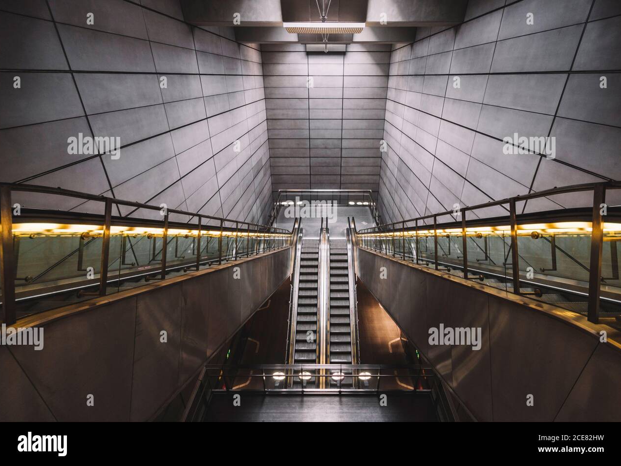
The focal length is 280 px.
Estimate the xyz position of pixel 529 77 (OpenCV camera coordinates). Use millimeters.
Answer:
(4487, -3186, 5798)

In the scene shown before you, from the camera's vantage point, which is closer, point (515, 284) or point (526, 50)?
point (515, 284)

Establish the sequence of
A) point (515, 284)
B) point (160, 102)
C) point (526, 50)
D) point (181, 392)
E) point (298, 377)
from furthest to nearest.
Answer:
point (298, 377), point (160, 102), point (526, 50), point (181, 392), point (515, 284)

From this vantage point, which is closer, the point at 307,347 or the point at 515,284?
the point at 515,284

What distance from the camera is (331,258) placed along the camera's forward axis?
13.9 m

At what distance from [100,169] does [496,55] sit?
9323mm

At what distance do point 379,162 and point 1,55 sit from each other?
19.8m

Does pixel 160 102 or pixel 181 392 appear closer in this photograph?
pixel 181 392

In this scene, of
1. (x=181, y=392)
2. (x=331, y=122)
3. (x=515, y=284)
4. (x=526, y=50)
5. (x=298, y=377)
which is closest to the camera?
(x=515, y=284)

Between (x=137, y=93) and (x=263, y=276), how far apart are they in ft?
18.3

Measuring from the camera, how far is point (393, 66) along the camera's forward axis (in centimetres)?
1630

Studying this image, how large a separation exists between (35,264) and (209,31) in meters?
11.3

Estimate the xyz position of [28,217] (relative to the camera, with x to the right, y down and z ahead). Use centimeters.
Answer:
(-177, -10, 178)

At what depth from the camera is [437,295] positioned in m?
4.13

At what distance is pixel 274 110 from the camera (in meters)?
18.8

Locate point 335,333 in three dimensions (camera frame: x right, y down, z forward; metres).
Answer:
(0.92, 3.72, 10.46)

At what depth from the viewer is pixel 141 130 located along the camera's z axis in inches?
267

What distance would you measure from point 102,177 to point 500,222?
262 inches

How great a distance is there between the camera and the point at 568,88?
4891 millimetres

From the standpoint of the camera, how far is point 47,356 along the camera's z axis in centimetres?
170

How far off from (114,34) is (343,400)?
10.2 metres

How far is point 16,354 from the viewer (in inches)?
59.9
